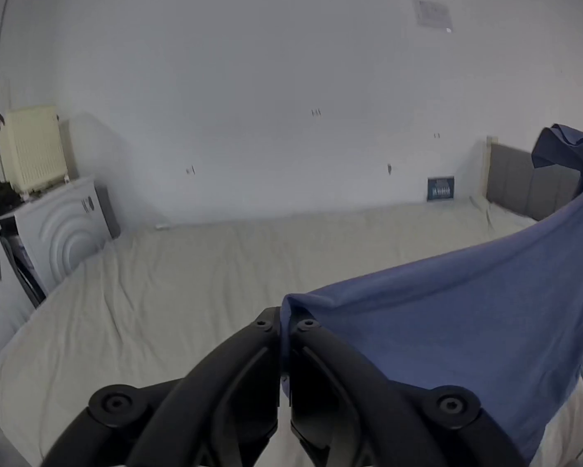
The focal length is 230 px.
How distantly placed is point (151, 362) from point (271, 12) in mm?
1321

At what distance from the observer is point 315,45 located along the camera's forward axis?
797 millimetres

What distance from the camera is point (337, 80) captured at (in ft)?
2.853

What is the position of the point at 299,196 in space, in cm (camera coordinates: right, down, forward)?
(4.1, -17.9, 111.8)

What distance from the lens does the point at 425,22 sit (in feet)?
2.257

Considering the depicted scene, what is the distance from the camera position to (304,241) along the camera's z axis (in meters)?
0.857

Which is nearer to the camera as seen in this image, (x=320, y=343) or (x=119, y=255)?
(x=320, y=343)

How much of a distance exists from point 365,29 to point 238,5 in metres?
0.591

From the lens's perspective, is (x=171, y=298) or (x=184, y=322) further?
(x=171, y=298)

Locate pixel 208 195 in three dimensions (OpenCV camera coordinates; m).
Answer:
(-0.422, -0.188, 1.131)

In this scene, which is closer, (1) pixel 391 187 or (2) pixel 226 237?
(2) pixel 226 237

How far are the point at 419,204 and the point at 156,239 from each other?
4.171 ft

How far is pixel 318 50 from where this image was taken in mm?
805

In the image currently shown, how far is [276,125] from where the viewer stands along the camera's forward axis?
97.2cm

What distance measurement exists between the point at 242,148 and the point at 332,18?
2.452 ft

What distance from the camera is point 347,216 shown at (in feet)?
3.319

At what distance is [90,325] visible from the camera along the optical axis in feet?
1.596

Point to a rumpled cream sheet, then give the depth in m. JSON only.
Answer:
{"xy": [185, 288], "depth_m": 0.654}
